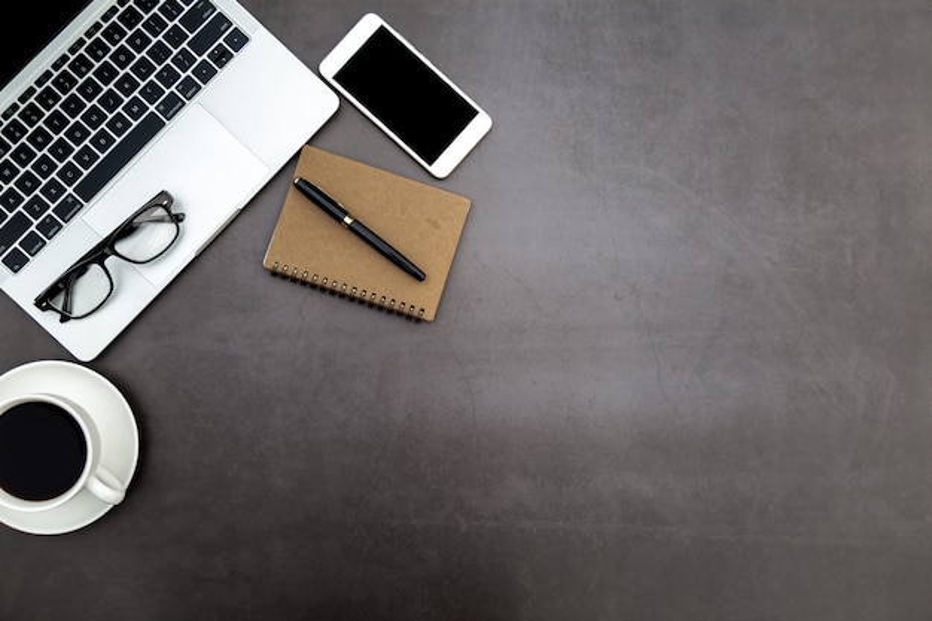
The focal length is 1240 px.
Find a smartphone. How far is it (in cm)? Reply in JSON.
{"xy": [405, 96], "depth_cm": 102.4}
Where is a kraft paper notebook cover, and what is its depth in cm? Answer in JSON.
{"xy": [386, 216], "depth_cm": 102.1}
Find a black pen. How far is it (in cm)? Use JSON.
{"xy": [356, 227], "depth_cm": 100.7}
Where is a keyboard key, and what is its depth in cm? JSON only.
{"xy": [118, 157], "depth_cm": 99.5}
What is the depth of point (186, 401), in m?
1.012
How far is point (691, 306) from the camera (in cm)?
104.0
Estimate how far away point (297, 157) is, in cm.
102.2
